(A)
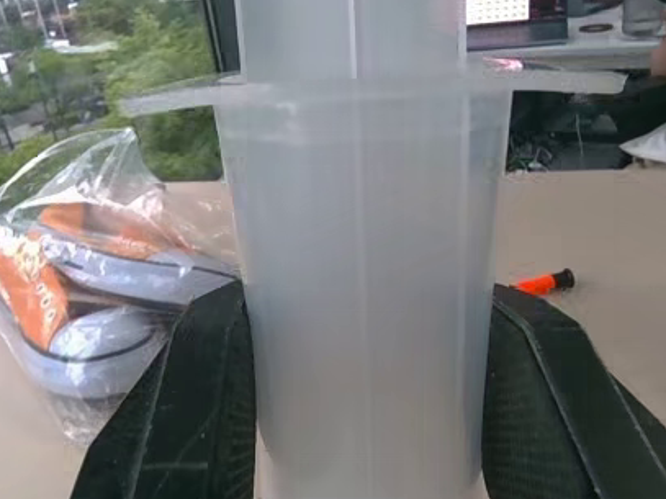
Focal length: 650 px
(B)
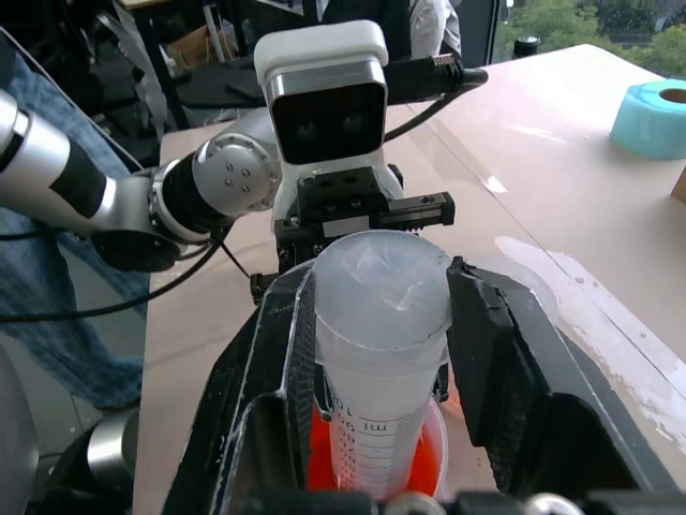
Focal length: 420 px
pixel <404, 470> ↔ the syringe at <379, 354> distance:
8.7 cm.
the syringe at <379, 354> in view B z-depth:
10.1 cm.
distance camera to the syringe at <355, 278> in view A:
7.8 cm.
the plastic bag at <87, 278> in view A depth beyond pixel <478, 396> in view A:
27.0 cm.
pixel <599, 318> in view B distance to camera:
33.1 cm.
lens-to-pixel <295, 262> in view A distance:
7.9 cm.
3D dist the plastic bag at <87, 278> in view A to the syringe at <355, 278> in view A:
31.2 cm.
